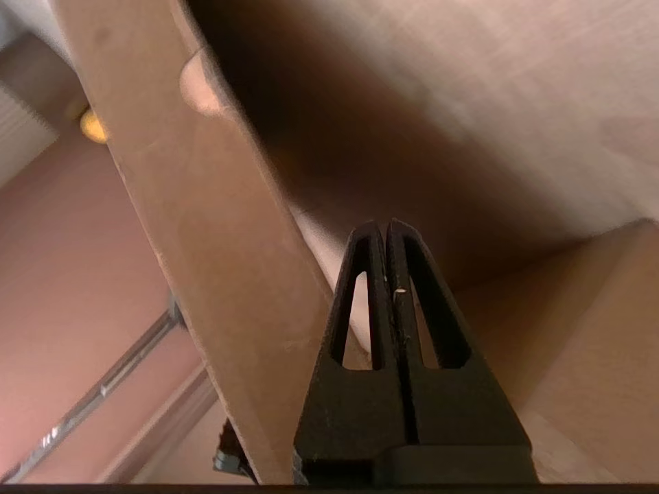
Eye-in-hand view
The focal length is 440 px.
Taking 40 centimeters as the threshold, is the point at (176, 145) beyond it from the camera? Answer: No.
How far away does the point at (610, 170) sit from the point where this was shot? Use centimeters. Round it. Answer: 17 centimeters.
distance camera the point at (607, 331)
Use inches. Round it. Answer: 6 inches.
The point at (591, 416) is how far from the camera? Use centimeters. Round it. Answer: 15 centimeters.
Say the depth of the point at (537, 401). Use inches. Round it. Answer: 6 inches.
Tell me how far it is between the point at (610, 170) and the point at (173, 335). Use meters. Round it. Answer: 1.13 meters.
